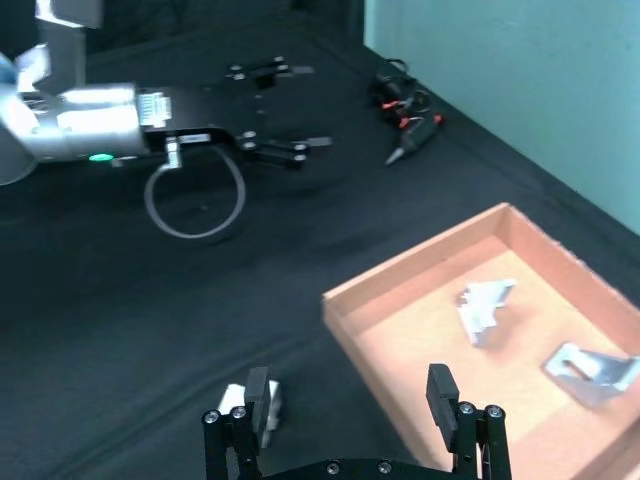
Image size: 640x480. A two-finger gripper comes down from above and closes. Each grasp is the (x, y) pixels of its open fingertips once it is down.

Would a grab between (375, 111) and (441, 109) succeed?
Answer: Yes

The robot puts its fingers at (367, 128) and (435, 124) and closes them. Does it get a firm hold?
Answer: No

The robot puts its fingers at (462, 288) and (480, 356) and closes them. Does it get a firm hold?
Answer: Yes

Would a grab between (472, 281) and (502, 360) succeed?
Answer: Yes

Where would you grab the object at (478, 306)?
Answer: [[450, 291], [501, 328]]

